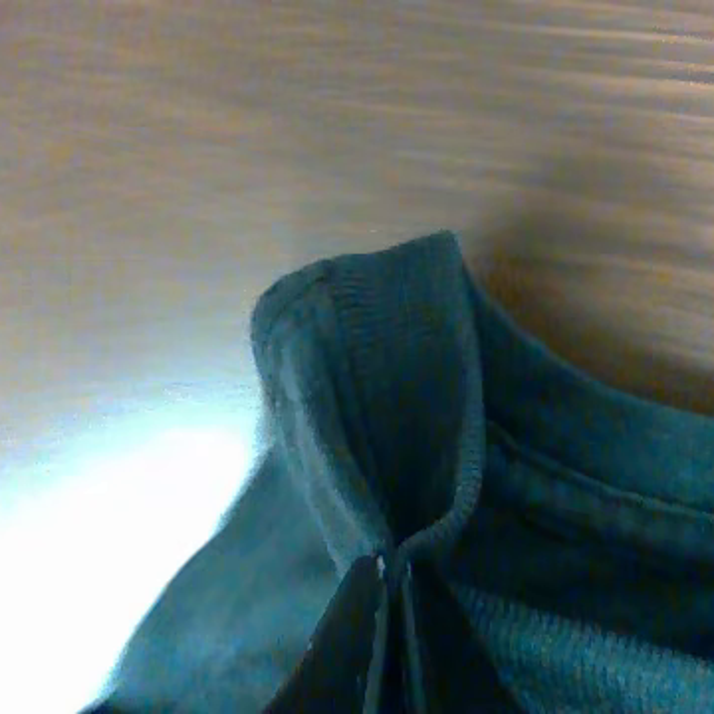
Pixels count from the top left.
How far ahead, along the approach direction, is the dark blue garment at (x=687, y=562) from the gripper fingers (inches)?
1.1 inches
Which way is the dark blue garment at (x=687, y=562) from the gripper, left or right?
Right
